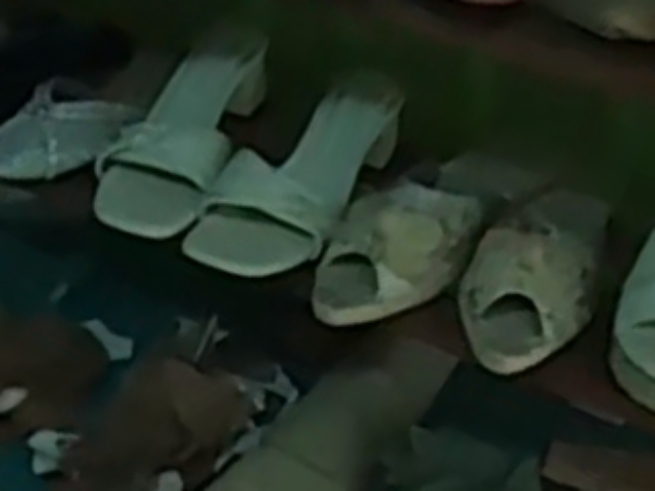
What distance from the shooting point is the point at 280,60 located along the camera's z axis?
3.792 ft

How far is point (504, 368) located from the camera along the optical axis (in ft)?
2.92

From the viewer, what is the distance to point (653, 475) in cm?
116.4

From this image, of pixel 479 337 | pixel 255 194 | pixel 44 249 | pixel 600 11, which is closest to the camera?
pixel 600 11

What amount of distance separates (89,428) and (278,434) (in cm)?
18.2

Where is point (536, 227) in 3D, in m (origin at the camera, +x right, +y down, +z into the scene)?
(0.142, -0.012, 0.935)

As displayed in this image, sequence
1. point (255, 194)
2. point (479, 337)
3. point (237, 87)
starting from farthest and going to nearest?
point (237, 87), point (255, 194), point (479, 337)

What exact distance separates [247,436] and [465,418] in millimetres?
204

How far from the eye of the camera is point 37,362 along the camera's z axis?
1257 mm

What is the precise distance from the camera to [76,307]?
1290 mm

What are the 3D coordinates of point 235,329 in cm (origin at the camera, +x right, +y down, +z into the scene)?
(-8.7, 8.0, 128.7)

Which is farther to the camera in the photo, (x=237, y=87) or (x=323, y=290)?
(x=237, y=87)

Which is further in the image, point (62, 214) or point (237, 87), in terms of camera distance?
point (62, 214)

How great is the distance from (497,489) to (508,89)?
0.39 metres

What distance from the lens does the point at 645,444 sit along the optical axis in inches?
46.43

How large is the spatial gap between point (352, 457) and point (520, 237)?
0.830 feet

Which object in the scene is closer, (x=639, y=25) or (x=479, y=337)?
(x=639, y=25)

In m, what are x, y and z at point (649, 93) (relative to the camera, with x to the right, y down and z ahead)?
(0.185, -0.087, 0.795)

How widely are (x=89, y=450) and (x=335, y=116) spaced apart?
13.79 inches

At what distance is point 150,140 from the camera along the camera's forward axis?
3.314 feet

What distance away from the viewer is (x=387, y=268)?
930mm

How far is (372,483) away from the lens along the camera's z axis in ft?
3.52

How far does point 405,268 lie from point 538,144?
0.30 meters
